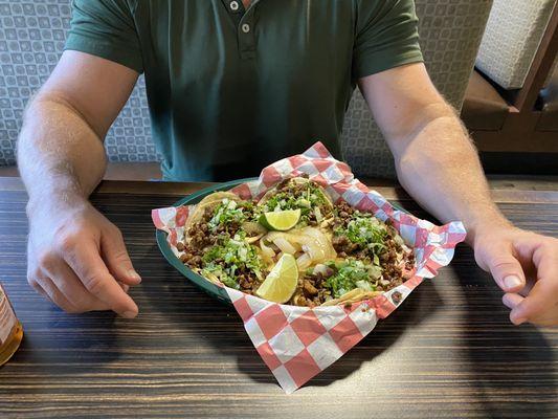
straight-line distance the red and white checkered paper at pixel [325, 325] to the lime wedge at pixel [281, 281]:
8.3 centimeters
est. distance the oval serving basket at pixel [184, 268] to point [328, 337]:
19.1 centimeters
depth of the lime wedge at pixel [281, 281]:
80.5 centimeters
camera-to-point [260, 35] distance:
105.0 centimeters
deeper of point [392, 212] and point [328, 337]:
point [392, 212]
